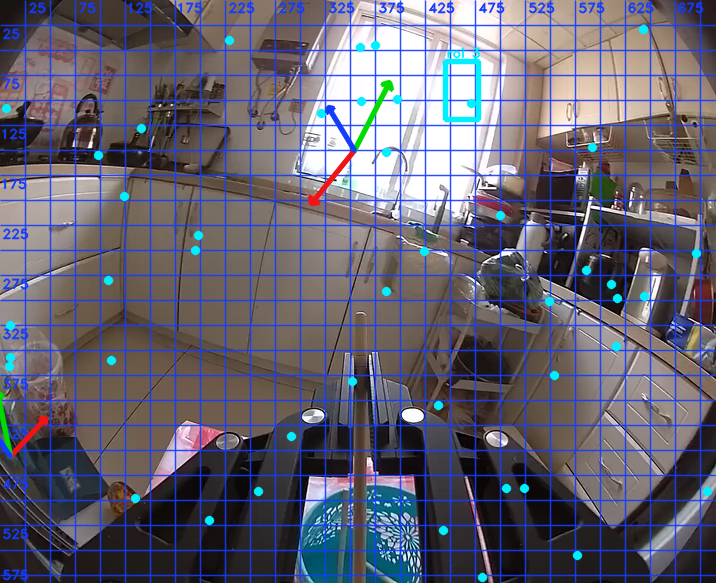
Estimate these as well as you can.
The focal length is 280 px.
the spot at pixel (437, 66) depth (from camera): 1.3 m.
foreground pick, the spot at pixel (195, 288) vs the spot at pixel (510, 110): The spot at pixel (195, 288).
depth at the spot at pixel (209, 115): 1.2 m.
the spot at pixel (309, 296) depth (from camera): 1.1 m.
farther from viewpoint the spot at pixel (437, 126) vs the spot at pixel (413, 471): The spot at pixel (437, 126).
